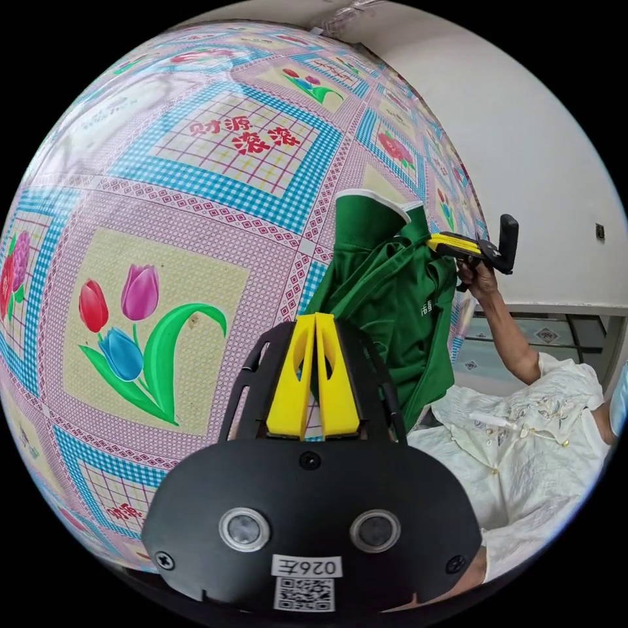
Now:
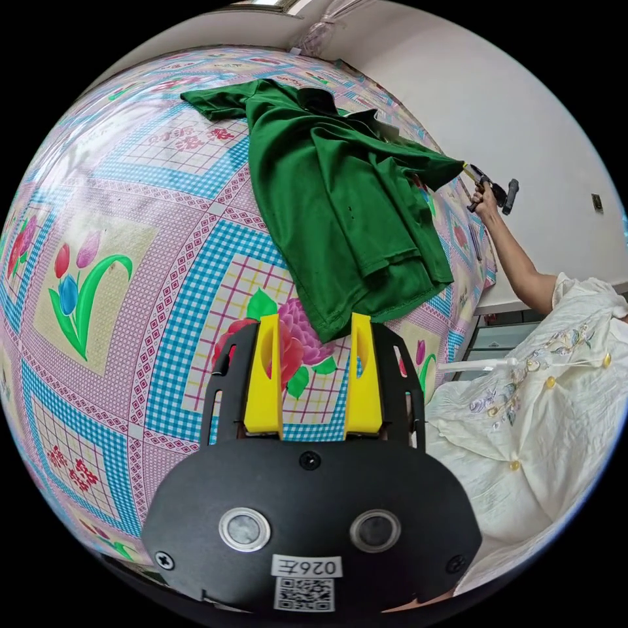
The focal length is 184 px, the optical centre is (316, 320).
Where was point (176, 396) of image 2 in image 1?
hidden
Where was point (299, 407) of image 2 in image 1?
hidden
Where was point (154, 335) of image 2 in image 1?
hidden
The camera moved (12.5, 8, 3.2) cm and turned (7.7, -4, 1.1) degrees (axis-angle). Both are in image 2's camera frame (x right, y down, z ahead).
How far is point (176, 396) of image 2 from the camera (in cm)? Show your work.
Same point in image 1: hidden, so can't triangulate
Depth ≈ 14.5 cm
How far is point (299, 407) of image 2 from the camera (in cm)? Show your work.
Same point in image 1: hidden, so can't triangulate
Depth ≈ 20.7 cm
